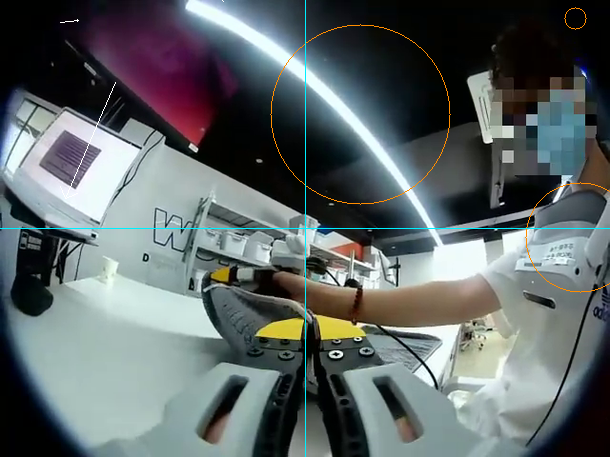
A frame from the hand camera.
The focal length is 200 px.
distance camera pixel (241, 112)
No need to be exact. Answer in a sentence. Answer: In camera coordinates, pixel (241, 112) has a depth of 222 centimetres.
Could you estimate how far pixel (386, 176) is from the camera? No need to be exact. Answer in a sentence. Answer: Looking through the camera, pixel (386, 176) is about 317 centimetres away.
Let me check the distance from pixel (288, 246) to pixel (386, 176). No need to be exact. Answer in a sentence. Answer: The distance from pixel (288, 246) to pixel (386, 176) is 324 centimetres.
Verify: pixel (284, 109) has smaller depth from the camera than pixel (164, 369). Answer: No.
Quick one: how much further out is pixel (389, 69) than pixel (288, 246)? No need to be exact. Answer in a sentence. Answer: Pixel (389, 69) is farther from the camera than pixel (288, 246) by 116 centimetres.
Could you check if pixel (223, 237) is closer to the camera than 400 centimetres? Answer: Yes.
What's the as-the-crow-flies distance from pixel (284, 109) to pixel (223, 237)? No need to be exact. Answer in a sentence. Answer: The vector from pixel (284, 109) to pixel (223, 237) has a length of 179 centimetres.
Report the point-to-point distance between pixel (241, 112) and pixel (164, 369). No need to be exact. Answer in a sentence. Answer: The distance from pixel (241, 112) to pixel (164, 369) is 275 centimetres.
